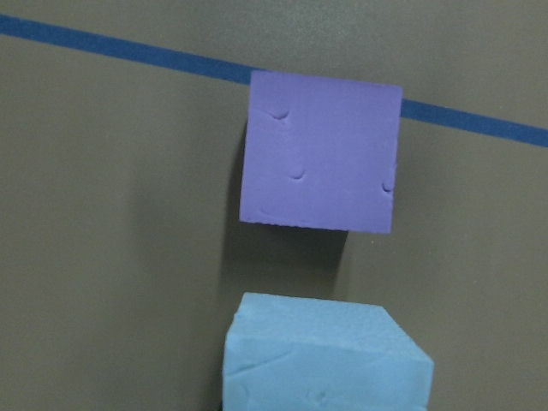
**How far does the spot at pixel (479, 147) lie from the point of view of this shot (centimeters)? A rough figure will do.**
22 cm

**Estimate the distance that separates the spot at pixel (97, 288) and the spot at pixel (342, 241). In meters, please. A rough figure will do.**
0.13 m

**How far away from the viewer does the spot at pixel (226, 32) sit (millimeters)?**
208 mm

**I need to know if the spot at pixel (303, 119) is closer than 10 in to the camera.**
Yes

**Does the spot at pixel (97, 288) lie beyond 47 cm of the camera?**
No

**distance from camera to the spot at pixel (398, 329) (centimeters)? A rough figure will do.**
14 cm

